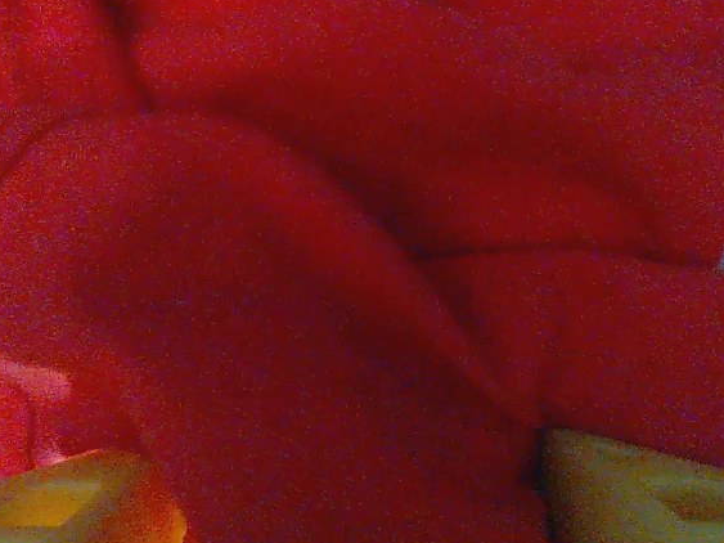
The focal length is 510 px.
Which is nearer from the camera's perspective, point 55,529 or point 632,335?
point 55,529

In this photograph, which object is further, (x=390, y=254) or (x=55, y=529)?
(x=390, y=254)

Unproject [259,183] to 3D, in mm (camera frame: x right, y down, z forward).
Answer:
(-18, -15, 87)

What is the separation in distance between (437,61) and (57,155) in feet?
0.239

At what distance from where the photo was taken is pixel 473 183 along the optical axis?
0.088 m

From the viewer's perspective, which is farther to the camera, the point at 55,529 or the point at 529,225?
the point at 529,225

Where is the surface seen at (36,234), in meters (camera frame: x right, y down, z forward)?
(-0.060, -0.007, 0.091)

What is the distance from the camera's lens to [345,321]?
84 millimetres

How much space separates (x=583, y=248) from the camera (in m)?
0.086

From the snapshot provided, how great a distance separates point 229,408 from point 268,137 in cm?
4.7

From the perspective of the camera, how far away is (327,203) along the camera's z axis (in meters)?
0.086

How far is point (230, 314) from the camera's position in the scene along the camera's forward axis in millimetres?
83

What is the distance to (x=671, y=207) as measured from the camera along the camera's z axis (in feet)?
0.269

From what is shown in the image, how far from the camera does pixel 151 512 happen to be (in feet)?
0.248

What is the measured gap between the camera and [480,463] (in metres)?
0.080

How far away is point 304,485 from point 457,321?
3.6 cm

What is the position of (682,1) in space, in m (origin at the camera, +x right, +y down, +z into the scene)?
(0.050, -0.042, 0.078)

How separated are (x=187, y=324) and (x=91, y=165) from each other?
36mm

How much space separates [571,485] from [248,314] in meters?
0.058

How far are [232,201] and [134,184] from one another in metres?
0.018

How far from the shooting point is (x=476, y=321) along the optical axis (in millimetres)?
86
